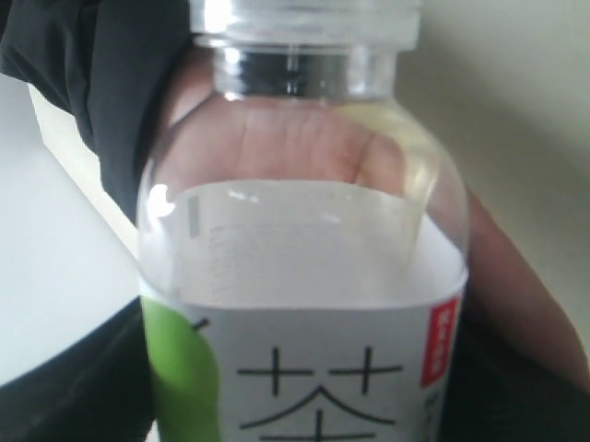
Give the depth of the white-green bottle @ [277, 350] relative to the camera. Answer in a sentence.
The depth is 3.1 inches.

